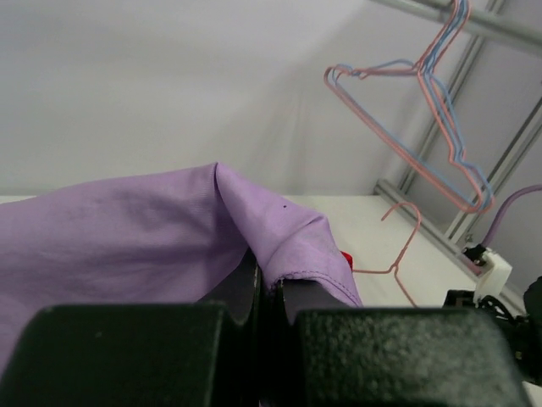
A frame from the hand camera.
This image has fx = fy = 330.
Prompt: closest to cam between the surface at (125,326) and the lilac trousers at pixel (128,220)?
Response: the surface at (125,326)

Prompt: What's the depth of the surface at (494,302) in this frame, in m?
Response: about 0.375 m

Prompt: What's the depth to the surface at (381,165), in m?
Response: about 1.020 m

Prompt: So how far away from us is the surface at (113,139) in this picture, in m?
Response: about 0.671 m

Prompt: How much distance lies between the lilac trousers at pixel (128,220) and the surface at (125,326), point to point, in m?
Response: about 0.125 m

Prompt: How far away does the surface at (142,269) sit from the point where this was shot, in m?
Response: about 0.152 m

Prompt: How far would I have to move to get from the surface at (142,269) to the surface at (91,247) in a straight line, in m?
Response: about 0.024 m

